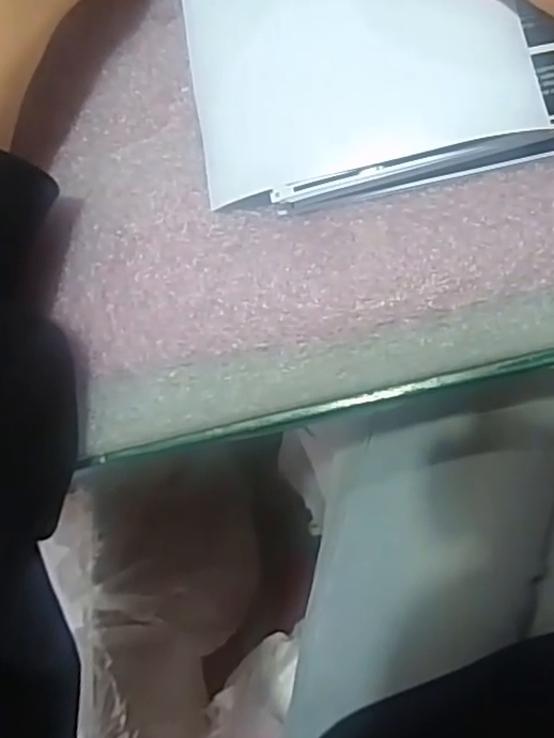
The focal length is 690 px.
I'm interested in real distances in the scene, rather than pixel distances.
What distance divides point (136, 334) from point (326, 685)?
0.809ft

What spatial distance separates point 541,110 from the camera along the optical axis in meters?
0.221

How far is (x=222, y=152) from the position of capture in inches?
10.23

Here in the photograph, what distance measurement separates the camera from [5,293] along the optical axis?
240mm

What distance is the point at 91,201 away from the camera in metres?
0.268

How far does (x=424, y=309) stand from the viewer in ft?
0.795

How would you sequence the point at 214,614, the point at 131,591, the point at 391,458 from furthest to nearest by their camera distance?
the point at 214,614 → the point at 131,591 → the point at 391,458

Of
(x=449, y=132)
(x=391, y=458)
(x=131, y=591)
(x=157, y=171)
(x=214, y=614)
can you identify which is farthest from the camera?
(x=214, y=614)

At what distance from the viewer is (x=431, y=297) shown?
0.792ft

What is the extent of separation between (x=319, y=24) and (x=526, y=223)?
110 mm

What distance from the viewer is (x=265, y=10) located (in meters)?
0.252

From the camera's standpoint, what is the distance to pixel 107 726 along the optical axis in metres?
0.625

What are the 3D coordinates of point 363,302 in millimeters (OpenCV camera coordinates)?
(31, -24, 244)

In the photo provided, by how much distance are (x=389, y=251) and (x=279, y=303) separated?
0.044 meters

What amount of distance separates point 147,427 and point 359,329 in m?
0.086

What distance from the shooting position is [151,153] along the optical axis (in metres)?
0.268

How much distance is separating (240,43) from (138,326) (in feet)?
0.377

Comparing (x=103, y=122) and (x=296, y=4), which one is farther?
(x=103, y=122)

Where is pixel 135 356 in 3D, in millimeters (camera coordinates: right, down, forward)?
(-50, -7, 261)

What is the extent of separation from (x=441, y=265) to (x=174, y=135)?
0.118 meters

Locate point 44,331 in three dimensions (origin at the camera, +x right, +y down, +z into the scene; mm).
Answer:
(-79, -15, 254)

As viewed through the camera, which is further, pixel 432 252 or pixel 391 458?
pixel 391 458
